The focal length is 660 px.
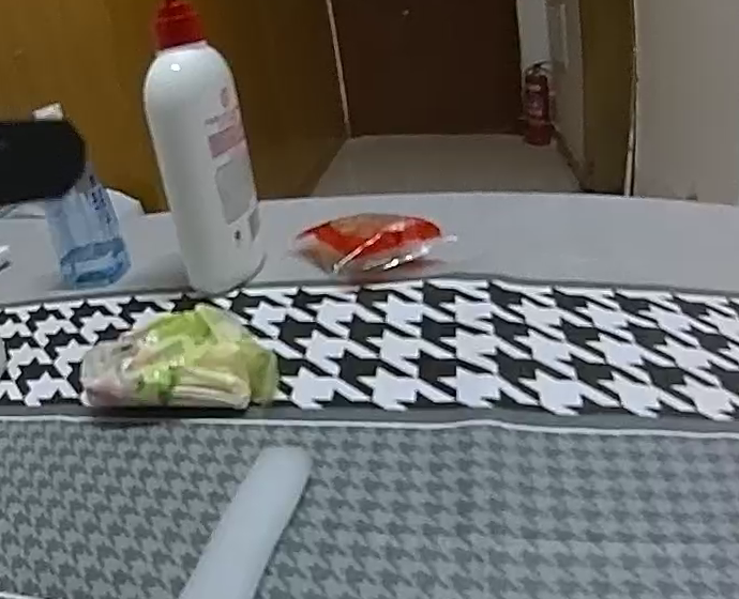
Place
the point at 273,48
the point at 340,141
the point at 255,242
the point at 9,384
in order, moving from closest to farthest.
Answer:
the point at 9,384 < the point at 255,242 < the point at 273,48 < the point at 340,141

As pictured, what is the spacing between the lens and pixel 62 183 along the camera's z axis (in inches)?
5.18

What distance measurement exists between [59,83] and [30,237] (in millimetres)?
1022

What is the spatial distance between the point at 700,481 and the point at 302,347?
19.3 cm

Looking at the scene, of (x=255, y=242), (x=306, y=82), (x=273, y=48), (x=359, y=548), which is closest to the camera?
(x=359, y=548)

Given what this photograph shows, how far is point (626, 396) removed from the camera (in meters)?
0.269

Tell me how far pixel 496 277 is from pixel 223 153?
6.59 inches

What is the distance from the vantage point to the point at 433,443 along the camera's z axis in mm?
249

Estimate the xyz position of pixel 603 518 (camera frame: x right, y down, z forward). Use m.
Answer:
(0.083, 0.071, 0.208)

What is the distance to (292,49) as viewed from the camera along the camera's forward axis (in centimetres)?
280.5

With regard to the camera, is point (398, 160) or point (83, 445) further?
point (398, 160)

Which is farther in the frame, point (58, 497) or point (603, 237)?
point (603, 237)

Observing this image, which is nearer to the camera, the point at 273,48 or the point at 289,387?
the point at 289,387

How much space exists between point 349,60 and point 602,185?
68.25 inches

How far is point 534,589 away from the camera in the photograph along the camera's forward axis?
18.3 cm

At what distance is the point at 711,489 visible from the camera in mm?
215

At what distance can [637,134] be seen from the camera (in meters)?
1.934

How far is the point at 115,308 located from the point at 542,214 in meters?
0.298

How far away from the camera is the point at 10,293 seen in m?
0.434

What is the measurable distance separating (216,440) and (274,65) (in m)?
2.472

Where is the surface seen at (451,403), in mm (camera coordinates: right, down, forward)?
(34, 42, 271)

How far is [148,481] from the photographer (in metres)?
0.240

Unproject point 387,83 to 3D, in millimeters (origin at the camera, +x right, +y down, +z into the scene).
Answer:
(141, -1297, 3792)
